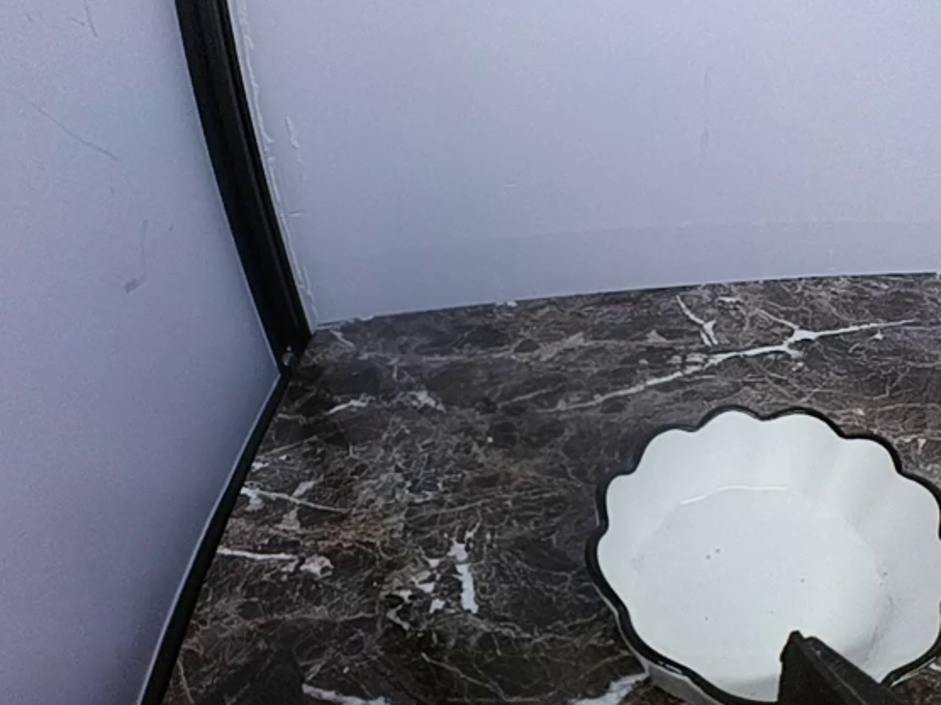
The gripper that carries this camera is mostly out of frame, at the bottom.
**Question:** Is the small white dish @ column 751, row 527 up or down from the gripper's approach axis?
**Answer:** In gripper coordinates, the vertical direction toward the small white dish @ column 751, row 527 is down.

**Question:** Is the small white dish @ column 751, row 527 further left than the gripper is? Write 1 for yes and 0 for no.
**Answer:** 0

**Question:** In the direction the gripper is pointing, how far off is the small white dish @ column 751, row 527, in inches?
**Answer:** The forward distance from the fingertips along the gripper's axis to the small white dish @ column 751, row 527 is 4.8 inches.

